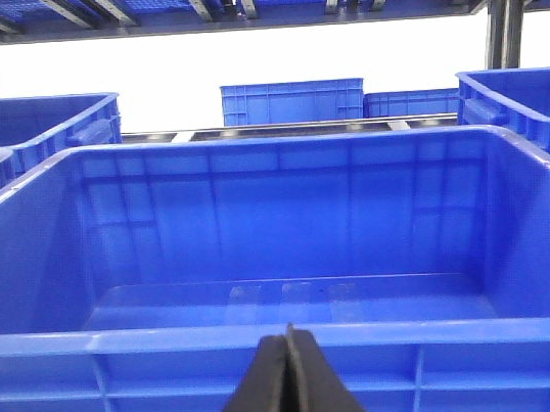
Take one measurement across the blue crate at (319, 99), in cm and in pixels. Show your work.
Actual span ≈ 41.6 cm
Opposite edges: (223, 106), (363, 98)
Apparent span = √((363 - 223)² + (106 - 98)²) = 140 px
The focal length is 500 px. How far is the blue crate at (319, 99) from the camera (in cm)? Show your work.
Depth = focal length × actual span / apparent span = 500 × 41.6 / 140 = 148.6 cm
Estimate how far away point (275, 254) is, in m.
0.54
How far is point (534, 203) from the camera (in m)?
0.40
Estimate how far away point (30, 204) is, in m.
0.42
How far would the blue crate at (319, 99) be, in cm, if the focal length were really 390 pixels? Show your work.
Depth = focal length × actual span / apparent span = 390 × 41.6 / 140 = 115.9 cm
